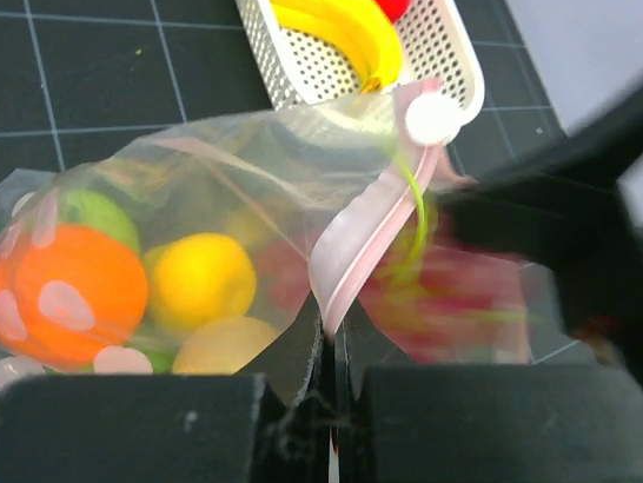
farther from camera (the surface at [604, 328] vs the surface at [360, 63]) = the surface at [360, 63]
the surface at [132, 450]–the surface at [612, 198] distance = 7.4 inches
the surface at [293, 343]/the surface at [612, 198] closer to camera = the surface at [293, 343]
